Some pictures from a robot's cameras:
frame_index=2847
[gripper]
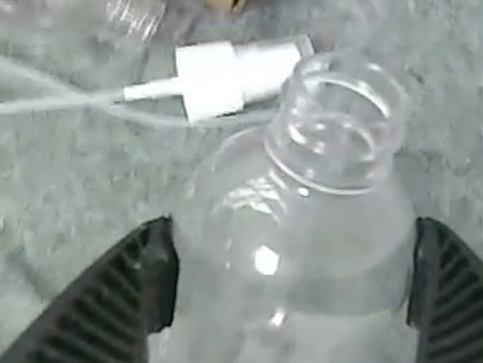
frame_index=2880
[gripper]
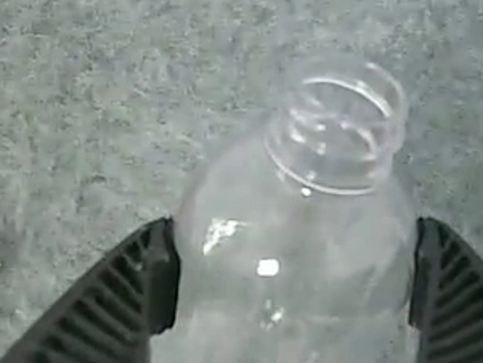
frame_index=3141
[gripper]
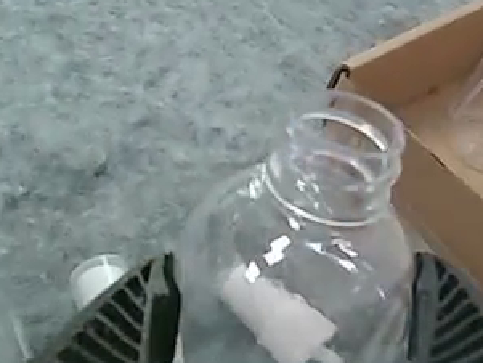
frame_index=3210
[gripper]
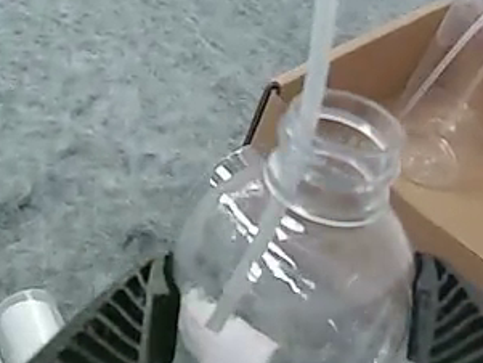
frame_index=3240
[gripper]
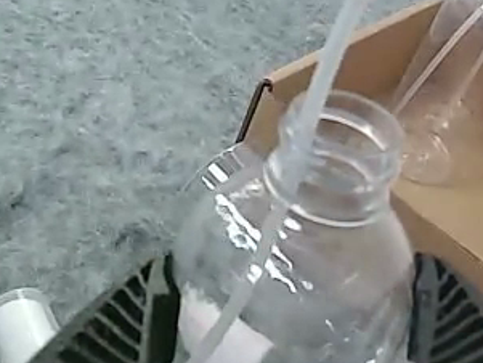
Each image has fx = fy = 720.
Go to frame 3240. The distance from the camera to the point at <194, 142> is 29.5 centimetres.
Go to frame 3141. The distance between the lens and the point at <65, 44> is 29.4 centimetres.
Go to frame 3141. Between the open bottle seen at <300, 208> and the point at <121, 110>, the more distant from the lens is the point at <121, 110>.
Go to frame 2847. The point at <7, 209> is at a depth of 23.3 centimetres.
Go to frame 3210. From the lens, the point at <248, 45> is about 35.1 centimetres away.
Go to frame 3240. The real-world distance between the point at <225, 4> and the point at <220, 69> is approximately 5.5 centimetres.
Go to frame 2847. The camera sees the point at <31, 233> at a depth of 23.3 centimetres.
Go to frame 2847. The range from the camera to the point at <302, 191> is 13.0 centimetres.
